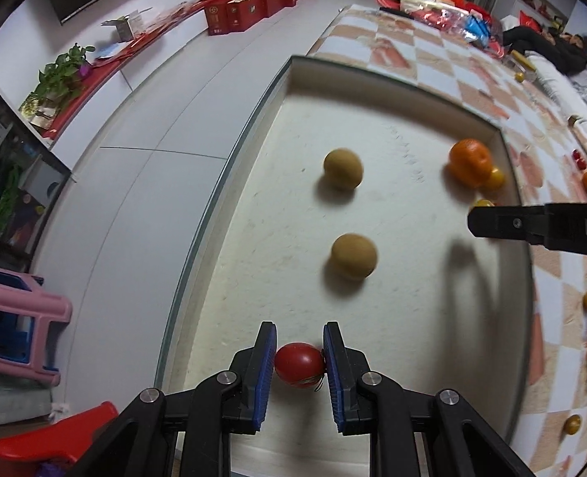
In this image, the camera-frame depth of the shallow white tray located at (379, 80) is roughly 0.184 m.
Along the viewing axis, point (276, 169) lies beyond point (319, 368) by 0.069 m.
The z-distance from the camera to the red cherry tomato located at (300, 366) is 0.103 m.
